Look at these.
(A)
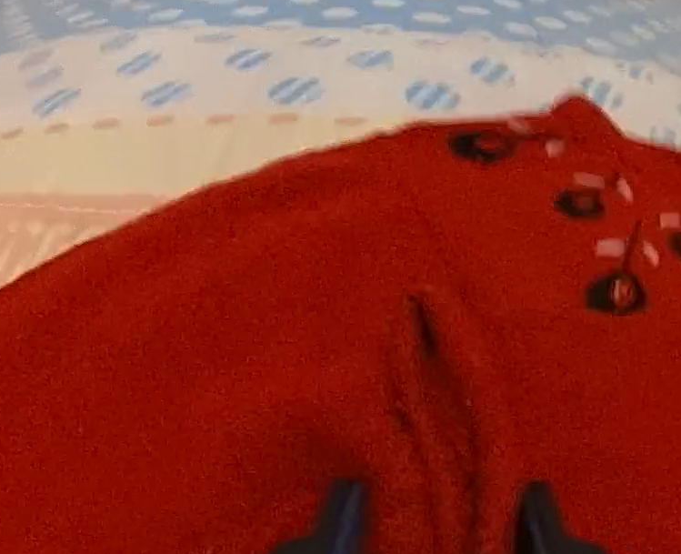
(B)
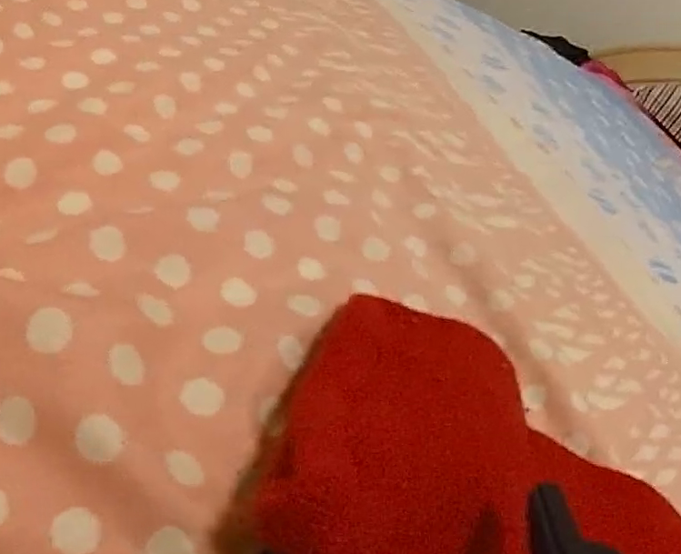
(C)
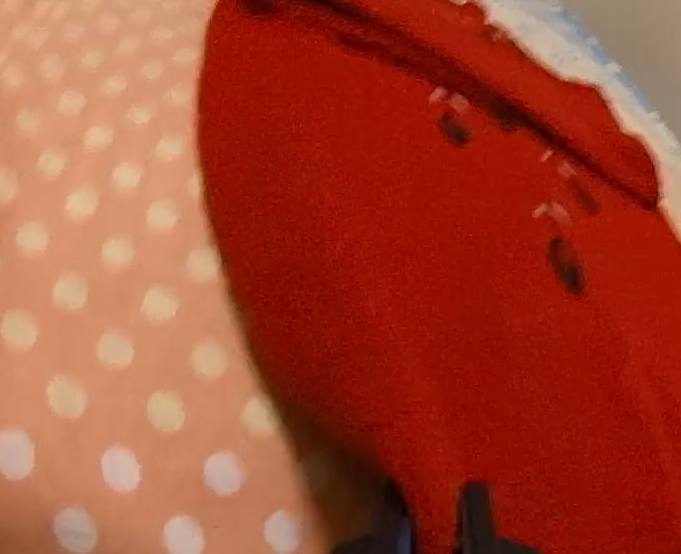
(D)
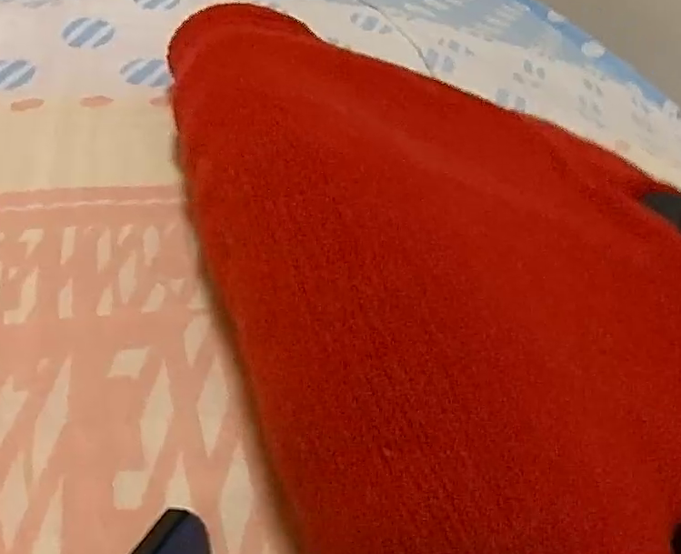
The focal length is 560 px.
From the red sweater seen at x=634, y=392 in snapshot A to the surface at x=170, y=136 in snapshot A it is 228 millimetres.
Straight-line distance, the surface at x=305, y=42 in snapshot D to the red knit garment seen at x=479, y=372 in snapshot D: 172 millimetres.
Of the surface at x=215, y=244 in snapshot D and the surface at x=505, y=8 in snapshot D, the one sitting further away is the surface at x=505, y=8 in snapshot D.
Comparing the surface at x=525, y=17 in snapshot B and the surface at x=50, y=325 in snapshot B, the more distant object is the surface at x=525, y=17 in snapshot B.
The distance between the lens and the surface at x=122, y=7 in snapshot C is 212 millimetres.
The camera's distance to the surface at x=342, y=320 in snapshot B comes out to 146 millimetres.
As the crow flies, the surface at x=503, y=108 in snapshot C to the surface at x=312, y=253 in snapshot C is 215 millimetres.
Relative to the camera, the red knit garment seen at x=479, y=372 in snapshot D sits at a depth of 105 millimetres.
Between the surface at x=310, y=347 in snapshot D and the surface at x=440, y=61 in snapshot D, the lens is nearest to the surface at x=310, y=347 in snapshot D.
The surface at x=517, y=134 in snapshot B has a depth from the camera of 380 millimetres.
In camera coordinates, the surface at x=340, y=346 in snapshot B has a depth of 137 millimetres.
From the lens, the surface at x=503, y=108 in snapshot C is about 315 millimetres away.
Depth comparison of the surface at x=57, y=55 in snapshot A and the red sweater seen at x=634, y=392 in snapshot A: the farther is the surface at x=57, y=55 in snapshot A.
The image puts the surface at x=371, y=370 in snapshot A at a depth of 140 millimetres.
